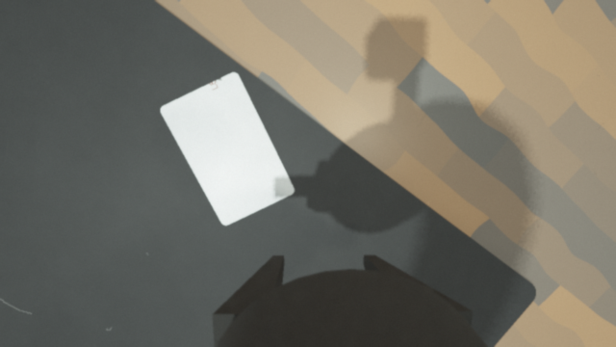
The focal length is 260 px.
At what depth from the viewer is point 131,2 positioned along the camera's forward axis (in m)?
0.154

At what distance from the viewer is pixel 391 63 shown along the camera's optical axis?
16.9 centimetres

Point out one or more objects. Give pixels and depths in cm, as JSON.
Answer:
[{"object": "card", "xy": [228, 148], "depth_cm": 16.8}]

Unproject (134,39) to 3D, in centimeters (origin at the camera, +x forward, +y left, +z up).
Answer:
(15.7, 10.5, 8.1)

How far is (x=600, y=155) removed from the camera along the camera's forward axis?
18.6 centimetres

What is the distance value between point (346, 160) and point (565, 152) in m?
0.158

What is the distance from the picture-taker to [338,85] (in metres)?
0.169

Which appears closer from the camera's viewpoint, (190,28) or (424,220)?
(190,28)

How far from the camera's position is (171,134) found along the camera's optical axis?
166mm

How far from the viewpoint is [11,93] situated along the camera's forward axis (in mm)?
157

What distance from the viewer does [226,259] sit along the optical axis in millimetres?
179

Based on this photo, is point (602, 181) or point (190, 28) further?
point (602, 181)

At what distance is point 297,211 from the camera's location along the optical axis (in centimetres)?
17.7

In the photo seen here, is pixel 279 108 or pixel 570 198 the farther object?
pixel 570 198

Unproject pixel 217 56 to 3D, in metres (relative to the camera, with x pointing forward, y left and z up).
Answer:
(0.161, 0.056, 0.073)

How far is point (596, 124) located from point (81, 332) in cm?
39.0

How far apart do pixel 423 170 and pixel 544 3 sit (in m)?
0.132

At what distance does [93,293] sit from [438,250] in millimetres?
243
